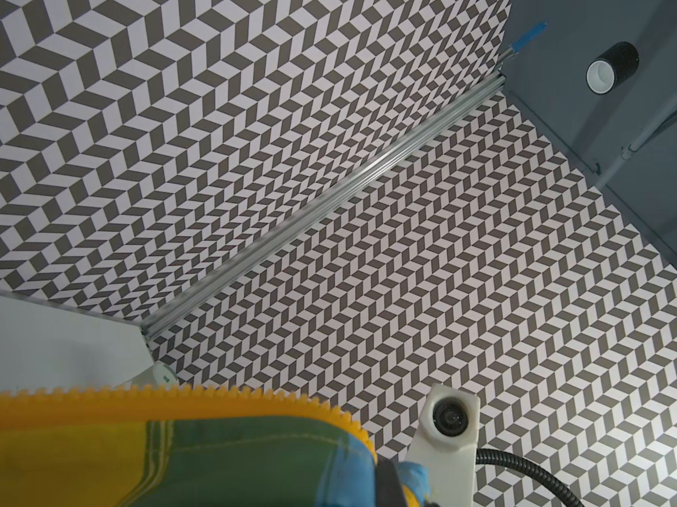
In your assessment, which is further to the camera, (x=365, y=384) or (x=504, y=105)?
(x=504, y=105)

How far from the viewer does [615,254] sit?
1.929 ft

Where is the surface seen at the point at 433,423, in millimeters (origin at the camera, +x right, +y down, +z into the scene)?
(59, 100, 203)

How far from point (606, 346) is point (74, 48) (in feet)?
2.645

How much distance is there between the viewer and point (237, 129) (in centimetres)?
52.5

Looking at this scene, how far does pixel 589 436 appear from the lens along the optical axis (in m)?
0.516

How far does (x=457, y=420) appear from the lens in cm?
20.1

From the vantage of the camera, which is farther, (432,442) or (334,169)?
(334,169)

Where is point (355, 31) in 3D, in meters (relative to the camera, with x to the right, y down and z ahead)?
(0.027, -0.289, 0.507)

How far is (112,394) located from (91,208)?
487 mm

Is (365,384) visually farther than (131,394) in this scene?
Yes

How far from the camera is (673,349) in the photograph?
52.3cm

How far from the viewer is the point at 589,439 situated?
1.690 ft

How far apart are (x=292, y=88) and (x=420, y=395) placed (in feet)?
1.693

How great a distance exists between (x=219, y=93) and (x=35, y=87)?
0.181 meters

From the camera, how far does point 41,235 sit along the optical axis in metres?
0.490

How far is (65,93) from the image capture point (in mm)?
389
